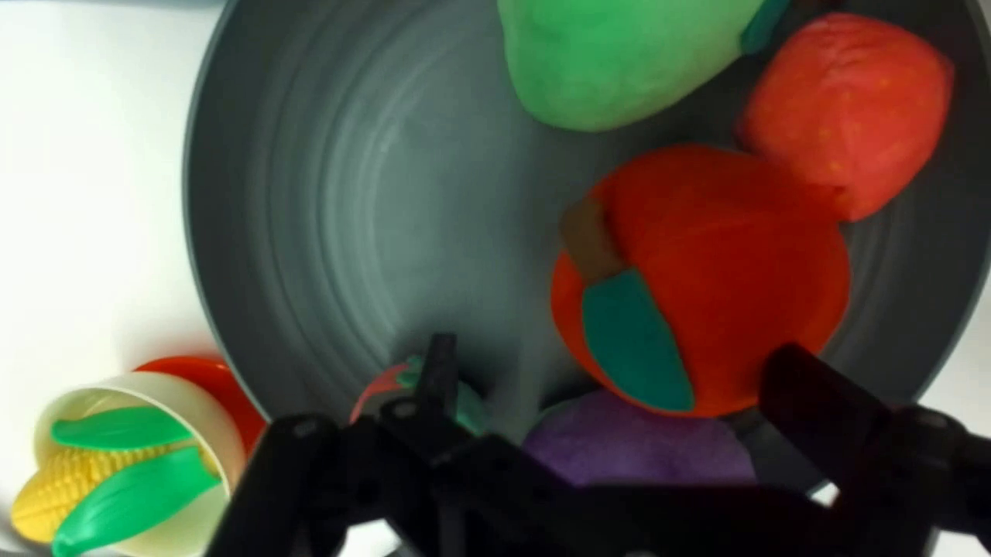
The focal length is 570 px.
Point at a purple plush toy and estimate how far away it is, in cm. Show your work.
Pixel: (643, 449)
Edge pixels: (526, 438), (735, 437)
Apparent size = sqrt((735 - 526)^2 + (438 - 437)^2) = 209 px
True size: about 7.2 cm
Distance from the camera = focal length * true size / apparent size = 570 * 7.2 / 209 = 19.6 cm
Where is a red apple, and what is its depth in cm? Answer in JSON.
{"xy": [736, 247], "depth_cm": 13.5}
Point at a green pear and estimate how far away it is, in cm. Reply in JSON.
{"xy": [612, 53], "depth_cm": 13.3}
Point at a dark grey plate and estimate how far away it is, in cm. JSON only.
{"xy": [433, 217], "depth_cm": 21.0}
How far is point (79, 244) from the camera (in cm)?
23.0
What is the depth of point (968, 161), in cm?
16.5
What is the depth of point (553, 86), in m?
0.146
